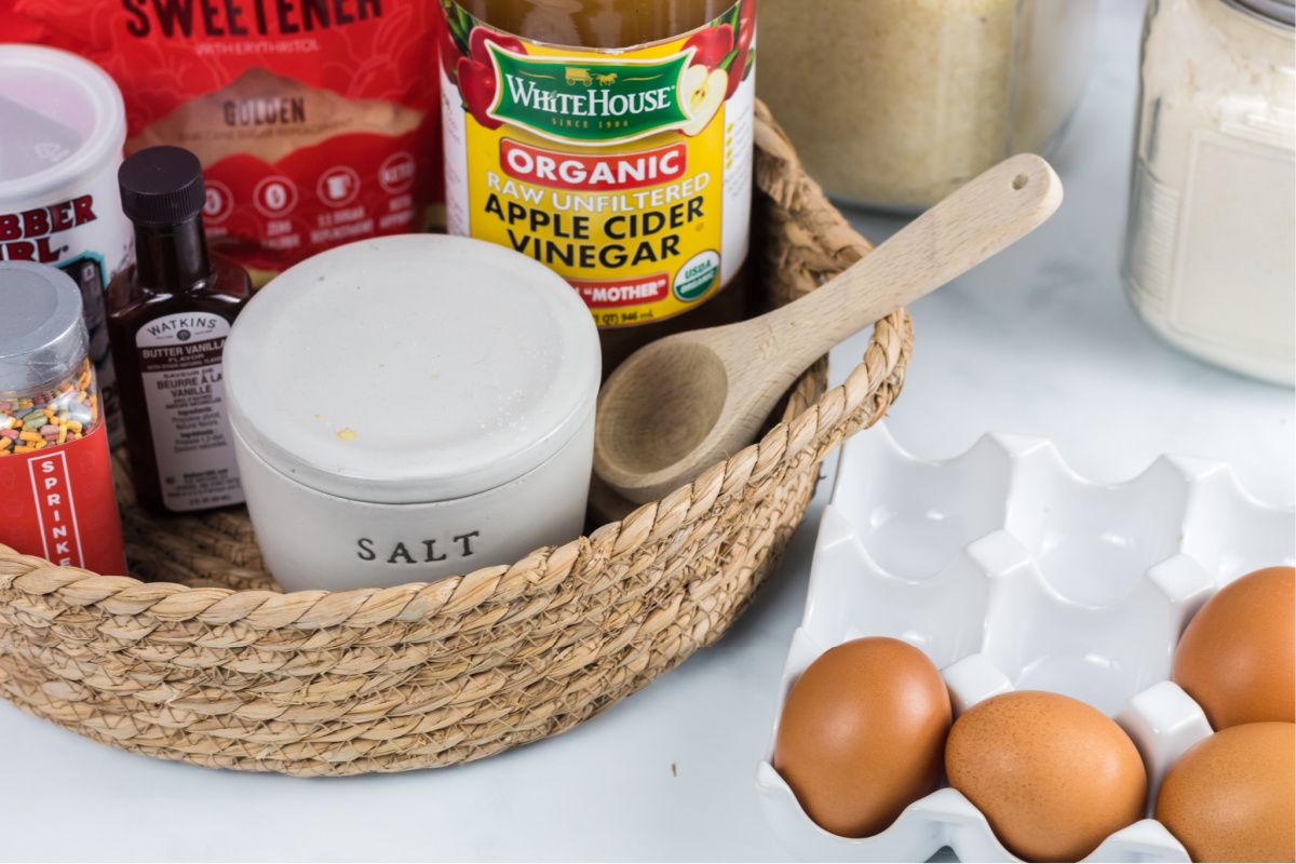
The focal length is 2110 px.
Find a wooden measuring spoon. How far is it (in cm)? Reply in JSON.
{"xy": [780, 345], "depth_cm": 60.5}
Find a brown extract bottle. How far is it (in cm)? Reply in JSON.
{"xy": [175, 338], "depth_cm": 60.5}
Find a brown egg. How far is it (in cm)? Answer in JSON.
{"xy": [862, 733], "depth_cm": 53.0}
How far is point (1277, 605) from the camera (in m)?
0.55
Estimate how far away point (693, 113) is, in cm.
59.7
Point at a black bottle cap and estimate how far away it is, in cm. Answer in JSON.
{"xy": [161, 186], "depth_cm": 56.8}
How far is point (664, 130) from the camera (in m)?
0.60
